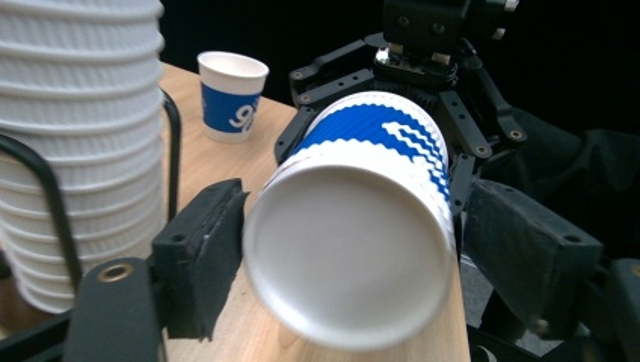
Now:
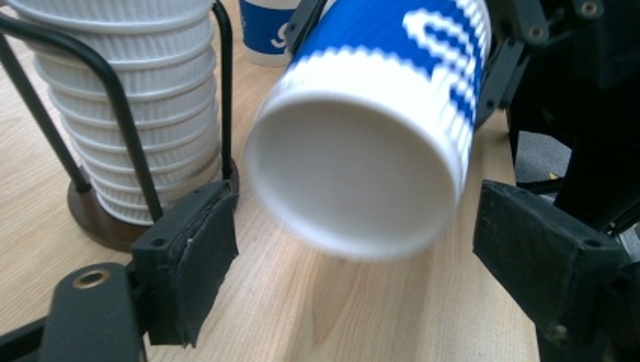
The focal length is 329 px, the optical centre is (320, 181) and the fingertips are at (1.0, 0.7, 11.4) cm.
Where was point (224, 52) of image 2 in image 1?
[172, 143]
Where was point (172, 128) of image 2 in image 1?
[110, 218]
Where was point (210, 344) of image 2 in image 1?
out of view
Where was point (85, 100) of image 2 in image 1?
[17, 192]
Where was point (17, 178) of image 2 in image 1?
out of view
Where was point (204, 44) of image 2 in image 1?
[151, 140]
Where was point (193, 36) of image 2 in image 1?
[140, 135]
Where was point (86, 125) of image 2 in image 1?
[16, 216]
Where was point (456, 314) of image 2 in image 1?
out of view
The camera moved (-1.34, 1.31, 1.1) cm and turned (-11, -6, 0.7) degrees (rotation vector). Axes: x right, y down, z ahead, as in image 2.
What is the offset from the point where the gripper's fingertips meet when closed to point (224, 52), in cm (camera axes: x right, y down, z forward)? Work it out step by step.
In image 1: (172, 143)
Lens distortion: small
Without the rotation = (172, 143) rotated by (11, 6, -0.7) degrees = (206, 81)
Shift in y = 81 - 52 = 29 px
Pixels from centre = 81 - 181 = -100 px
Depth = (focal length * move down - pixels from centre * move ahead) / shift = (329 * 1.31 - (-100) * 1.1) / 29 = (430.99 - (-110)) / 29 = 540.99 / 29 = 18.7 cm
Right of the camera = (x - centre x) * depth / focal length = (224 - 320) * 18.7 / 329 = -5.5 cm
Down from the camera = (y - centre y) * depth / focal length = (52 - 181) * 18.7 / 329 = -7.3 cm
From the fingertips = (right, down, depth) - fingertips = (-5.5, -7.3, 18.7) - (1.0, 0.7, 11.4) = (-6.5, -8.0, 7.3) cm
Between the fingers? no
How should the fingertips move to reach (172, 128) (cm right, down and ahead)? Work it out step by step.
In image 1: (110, 218)
Lens distortion: small
Without the rotation = (110, 218) rotated by (11, 6, -0.7) degrees = (156, 156)
Shift in y = 156 - 128 = 28 px
Pixels from centre = 156 - 181 = -25 px
Depth = (focal length * move down - pixels from centre * move ahead) / shift = (329 * 1.31 - (-25) * 1.1) / 28 = (430.99 - (-27.5)) / 28 = 458.49 / 28 = 16.4 cm
Right of the camera = (x - centre x) * depth / focal length = (172 - 320) * 16.4 / 329 = -7.4 cm
Down from the camera = (y - centre y) * depth / focal length = (128 - 181) * 16.4 / 329 = -2.6 cm
From the fingertips = (right, down, depth) - fingertips = (-7.4, -2.6, 16.4) - (1.0, 0.7, 11.4) = (-8.4, -3.3, 5.0) cm
Between the fingers? no
